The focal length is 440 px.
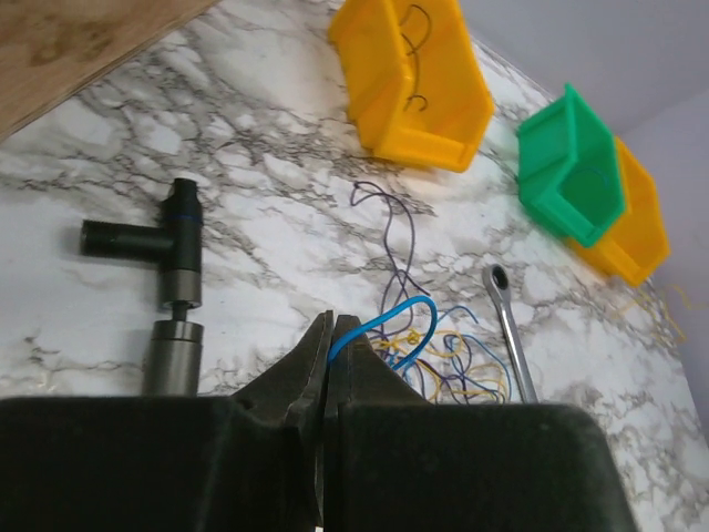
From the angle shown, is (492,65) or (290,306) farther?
(492,65)

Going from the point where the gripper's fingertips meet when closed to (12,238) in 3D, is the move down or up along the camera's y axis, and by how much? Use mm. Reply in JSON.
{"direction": "up", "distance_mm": 35}

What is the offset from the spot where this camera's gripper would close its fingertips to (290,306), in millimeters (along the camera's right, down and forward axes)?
(-40, 6, 151)

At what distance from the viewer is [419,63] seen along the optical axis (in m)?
0.467

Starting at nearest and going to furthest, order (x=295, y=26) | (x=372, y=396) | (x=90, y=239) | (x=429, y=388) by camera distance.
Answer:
(x=372, y=396), (x=90, y=239), (x=429, y=388), (x=295, y=26)

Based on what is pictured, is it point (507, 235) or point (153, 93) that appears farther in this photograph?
point (507, 235)

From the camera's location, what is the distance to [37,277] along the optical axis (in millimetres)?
217

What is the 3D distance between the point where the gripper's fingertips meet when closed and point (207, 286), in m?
0.149

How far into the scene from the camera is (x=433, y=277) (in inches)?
15.76

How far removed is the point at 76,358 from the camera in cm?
21.6

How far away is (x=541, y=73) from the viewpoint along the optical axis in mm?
720

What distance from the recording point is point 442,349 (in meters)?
0.376

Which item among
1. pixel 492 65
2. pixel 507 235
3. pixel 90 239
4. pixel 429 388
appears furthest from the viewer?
pixel 492 65

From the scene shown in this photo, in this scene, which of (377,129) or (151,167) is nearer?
(151,167)

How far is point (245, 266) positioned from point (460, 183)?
0.283m

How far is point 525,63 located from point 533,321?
1.504 ft

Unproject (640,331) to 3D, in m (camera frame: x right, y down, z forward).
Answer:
(0.425, 0.091, 0.644)

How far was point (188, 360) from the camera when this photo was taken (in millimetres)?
224

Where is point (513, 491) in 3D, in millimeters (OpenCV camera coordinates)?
(11, 15, 29)

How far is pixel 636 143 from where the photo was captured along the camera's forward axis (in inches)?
33.51

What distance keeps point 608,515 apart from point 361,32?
1.401 ft

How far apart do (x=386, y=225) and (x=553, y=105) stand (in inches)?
13.43

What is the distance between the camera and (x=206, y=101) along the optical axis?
0.314 m

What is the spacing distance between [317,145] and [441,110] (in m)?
0.160

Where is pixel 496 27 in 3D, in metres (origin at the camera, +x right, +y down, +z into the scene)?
(0.206, -0.361, 0.636)

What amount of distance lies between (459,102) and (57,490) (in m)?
0.460

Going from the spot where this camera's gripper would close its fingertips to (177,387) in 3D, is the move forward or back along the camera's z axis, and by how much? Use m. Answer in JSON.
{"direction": "forward", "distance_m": 0.067}
